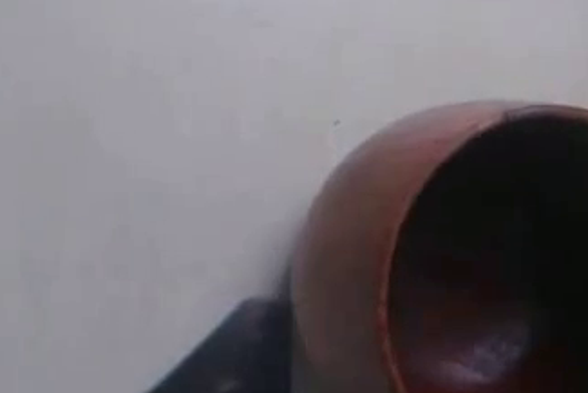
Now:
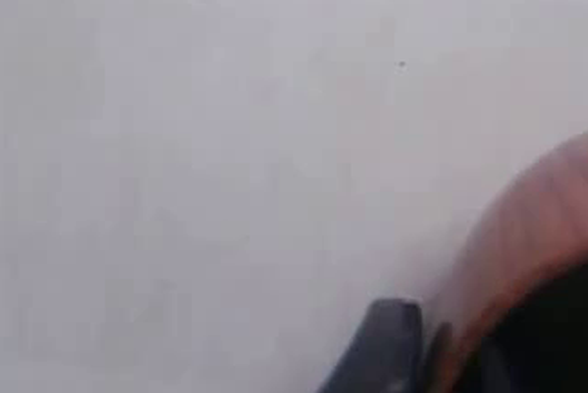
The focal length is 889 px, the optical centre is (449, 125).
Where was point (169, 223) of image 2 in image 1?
[159, 254]
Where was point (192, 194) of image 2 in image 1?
[177, 230]
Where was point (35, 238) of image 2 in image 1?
[53, 268]
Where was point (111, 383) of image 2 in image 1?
[115, 382]
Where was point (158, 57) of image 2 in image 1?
[149, 122]
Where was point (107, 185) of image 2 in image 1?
[110, 225]
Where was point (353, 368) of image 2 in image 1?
on the gripper
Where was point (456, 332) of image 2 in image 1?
on the gripper
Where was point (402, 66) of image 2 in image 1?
[344, 123]
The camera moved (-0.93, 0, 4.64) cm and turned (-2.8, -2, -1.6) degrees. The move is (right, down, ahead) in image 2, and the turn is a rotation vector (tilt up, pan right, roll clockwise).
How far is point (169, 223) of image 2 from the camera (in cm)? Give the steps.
Match in image 1: (159, 254)
Lens distortion: small
Corrected for the turn = (159, 254) rotated by (2.8, 2, 1.6) degrees = (192, 201)
Shift in x = 192 - 169 = 23 px
Pixels from centre = 192 - 449 = -257 px
Depth = (focal length × move right - pixels from centre × move ahead) / shift = (889 × (-0.93) - (-257) × 4.64) / 23 = (-826.77 - (-1192.48)) / 23 = 365.71 / 23 = 15.9 cm
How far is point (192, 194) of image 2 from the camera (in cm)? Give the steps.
Match in image 1: (177, 230)
Lens distortion: small
Corrected for the turn = (177, 230) rotated by (2.8, 2, 1.6) degrees = (210, 178)
Shift in x = 210 - 192 = 18 px
Pixels from centre = 210 - 449 = -239 px
Depth = (focal length × move right - pixels from centre × move ahead) / shift = (889 × (-0.93) - (-239) × 4.64) / 18 = (-826.77 - (-1108.96)) / 18 = 282.19 / 18 = 15.7 cm
